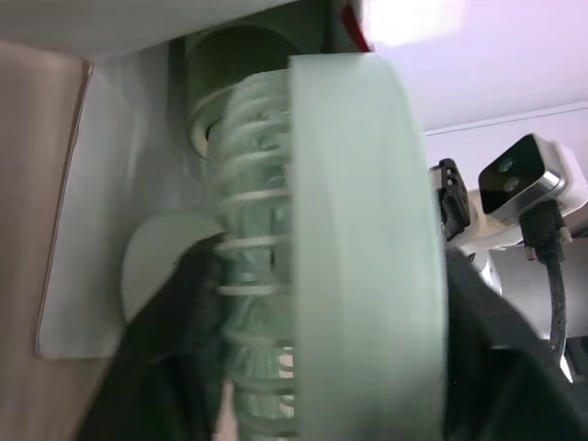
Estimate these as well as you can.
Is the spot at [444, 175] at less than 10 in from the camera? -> Yep.
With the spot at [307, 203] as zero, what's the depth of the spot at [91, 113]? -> 2 in.
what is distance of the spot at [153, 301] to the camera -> 3 in.
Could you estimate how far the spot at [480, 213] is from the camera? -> 8 in.
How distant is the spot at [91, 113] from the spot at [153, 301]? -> 3 in.
